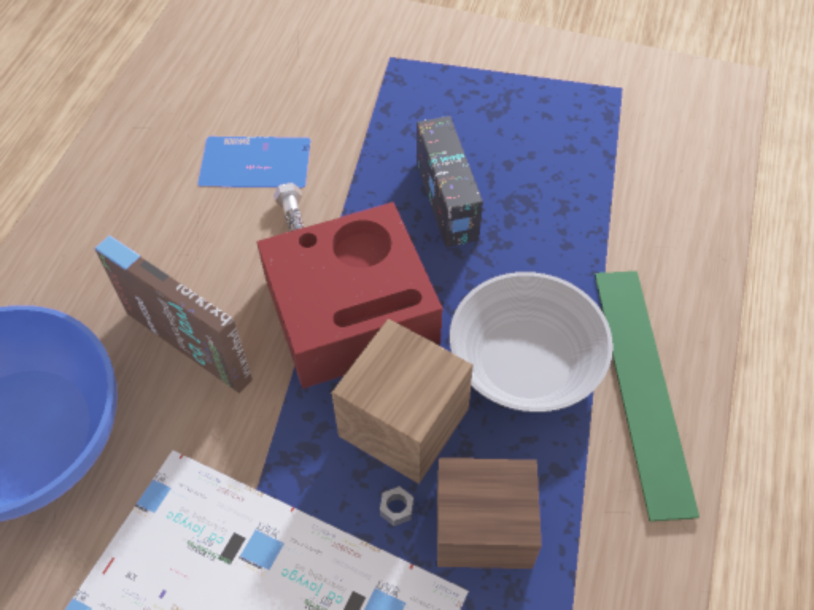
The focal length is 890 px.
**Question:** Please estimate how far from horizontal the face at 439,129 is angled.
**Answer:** 0 deg.

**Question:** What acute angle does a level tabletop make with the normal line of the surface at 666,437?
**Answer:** 90 deg.

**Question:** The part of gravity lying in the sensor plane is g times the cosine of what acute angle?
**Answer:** 57 deg.

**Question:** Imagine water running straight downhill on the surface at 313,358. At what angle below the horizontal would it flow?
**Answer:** 89 deg.

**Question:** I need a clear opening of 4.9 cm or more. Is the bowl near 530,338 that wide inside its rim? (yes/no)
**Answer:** Yes.

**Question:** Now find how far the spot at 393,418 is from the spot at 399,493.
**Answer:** 5.8 cm.

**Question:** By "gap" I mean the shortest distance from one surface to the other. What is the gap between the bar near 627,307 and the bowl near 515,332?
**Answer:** 2.0 cm.

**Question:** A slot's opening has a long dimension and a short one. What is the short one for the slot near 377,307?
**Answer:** 1.4 cm.

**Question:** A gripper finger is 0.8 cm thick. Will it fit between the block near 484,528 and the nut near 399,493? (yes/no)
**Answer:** Yes.

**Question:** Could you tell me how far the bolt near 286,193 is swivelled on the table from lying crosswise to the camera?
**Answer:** 75 deg.

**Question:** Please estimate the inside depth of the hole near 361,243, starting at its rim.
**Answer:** 1.5 cm.

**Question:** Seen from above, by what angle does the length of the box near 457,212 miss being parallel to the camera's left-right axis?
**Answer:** 76 deg.

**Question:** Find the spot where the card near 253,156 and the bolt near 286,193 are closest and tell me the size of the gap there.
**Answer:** 1.0 cm.

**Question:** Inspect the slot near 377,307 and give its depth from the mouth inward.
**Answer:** 1.8 cm.

